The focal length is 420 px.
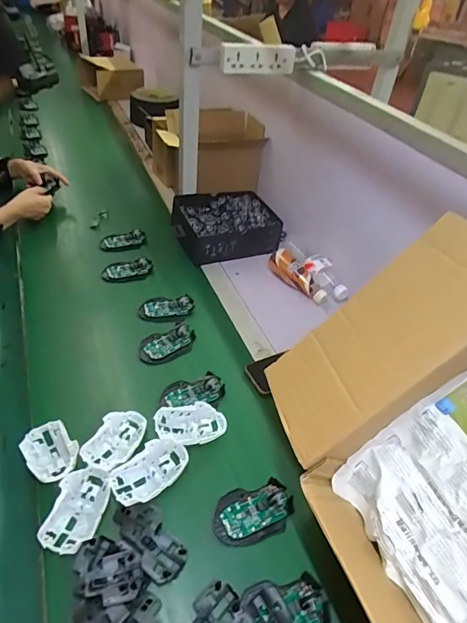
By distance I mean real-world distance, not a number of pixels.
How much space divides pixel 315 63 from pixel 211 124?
32.0 cm

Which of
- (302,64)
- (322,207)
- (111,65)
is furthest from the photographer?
(111,65)

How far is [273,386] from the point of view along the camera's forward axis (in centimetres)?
60.1

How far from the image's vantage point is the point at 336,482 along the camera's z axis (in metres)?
0.54

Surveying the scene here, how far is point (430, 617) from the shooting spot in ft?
1.45

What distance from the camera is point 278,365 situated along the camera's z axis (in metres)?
0.62

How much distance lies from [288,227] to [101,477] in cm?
100.1

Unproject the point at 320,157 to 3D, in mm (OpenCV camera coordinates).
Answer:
(251, -443, 1201)

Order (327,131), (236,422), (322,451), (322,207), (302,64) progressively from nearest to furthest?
(322,451) < (236,422) < (302,64) < (327,131) < (322,207)

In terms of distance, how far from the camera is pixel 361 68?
1.00 m

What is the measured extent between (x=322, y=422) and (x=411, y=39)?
95.4cm

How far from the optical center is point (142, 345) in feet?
2.65

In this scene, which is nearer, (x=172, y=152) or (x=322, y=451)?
(x=322, y=451)

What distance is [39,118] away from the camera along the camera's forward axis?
5.386 feet

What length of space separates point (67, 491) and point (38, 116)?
159.7 cm

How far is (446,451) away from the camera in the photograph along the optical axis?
18.92 inches

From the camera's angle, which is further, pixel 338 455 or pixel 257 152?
pixel 257 152

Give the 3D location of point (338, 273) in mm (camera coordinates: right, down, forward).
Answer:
(362, -131, 1438)

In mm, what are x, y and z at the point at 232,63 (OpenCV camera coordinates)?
(-2, -507, 853)

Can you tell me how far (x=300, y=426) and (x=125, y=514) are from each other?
0.870 feet

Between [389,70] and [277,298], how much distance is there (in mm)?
637

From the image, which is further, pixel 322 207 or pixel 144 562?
pixel 322 207

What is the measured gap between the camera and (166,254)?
1039 mm
